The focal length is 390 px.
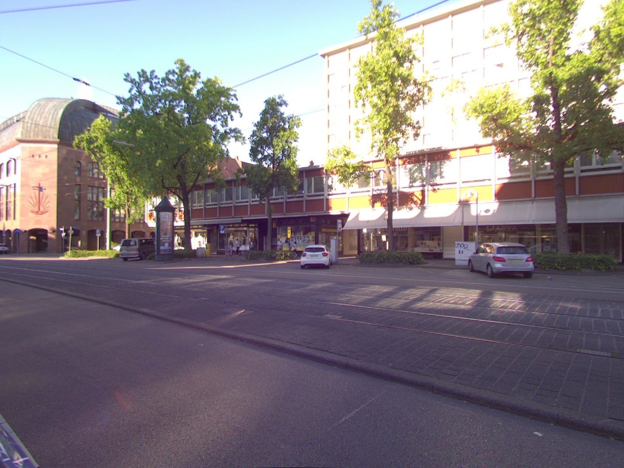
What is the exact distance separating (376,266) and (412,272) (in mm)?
3145

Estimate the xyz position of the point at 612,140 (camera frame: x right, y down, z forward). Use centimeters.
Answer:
(1374, -414, 1832)

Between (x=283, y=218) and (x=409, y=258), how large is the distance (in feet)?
49.9

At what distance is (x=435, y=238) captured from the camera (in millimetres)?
31478

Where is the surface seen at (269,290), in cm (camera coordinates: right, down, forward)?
(-119, 155, 1090)

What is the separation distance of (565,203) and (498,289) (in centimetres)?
1108

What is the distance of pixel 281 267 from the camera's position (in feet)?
85.1

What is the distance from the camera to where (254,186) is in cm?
3374

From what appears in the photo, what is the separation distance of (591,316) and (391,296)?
4.07 m

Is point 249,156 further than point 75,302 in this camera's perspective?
Yes

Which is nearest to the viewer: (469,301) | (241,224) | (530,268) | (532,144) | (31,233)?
(469,301)

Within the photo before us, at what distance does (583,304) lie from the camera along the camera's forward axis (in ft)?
28.7

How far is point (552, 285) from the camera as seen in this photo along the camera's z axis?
15.1 meters

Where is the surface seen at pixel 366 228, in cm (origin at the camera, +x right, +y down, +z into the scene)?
(419, -42, 3042)

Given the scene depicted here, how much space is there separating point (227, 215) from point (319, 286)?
29999 mm

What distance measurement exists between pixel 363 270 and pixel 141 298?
51.5 ft

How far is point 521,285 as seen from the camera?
47.8ft

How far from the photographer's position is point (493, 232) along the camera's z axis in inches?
1306

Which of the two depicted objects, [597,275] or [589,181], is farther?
[589,181]

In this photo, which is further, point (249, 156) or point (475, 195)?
point (249, 156)

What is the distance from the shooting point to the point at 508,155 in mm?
25852

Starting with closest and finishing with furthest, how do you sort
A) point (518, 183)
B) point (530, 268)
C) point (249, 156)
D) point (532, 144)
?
point (530, 268) < point (532, 144) < point (518, 183) < point (249, 156)

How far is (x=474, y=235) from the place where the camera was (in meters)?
29.8
